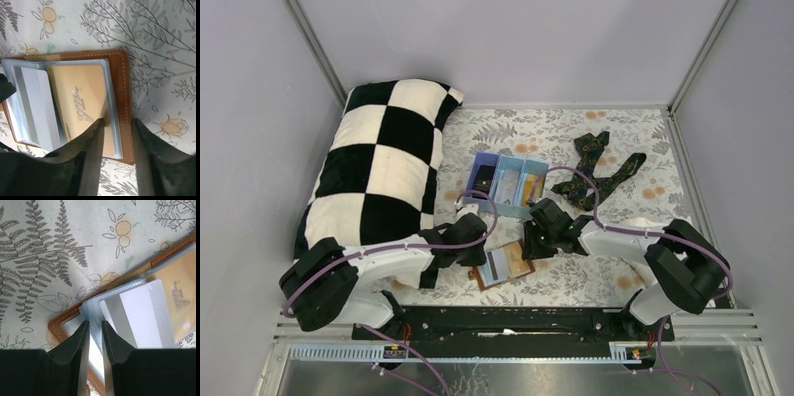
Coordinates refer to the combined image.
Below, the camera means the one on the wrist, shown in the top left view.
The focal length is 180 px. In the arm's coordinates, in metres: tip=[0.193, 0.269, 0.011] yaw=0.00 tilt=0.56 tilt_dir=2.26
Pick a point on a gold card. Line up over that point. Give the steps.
Gold card: pixel (80, 106)
Where the gripper would land: (118, 120)
Offset right in the picture ≈ -0.036 m
Offset up in the picture ≈ 0.007 m
Picture right, in the arm's axes = (cos(yaw), sin(yaw)) = (cos(0.00), sin(0.00)) = (1.000, 0.000)
Picture up, in the arm's axes = (-sin(yaw), cos(yaw)) = (0.000, 1.000)
Move = offset right × picture right + offset up × picture up = -0.036 × (1.000, 0.000) + 0.007 × (0.000, 1.000) = (-0.036, 0.007) m
Target = tip + move = (0.193, 0.269) + (-0.036, 0.007) = (0.157, 0.276) m
Length of the move = √((-0.036)² + 0.007²) = 0.037 m
Lined up to begin with (within 0.02 m)? 0.037 ≥ 0.02, so no
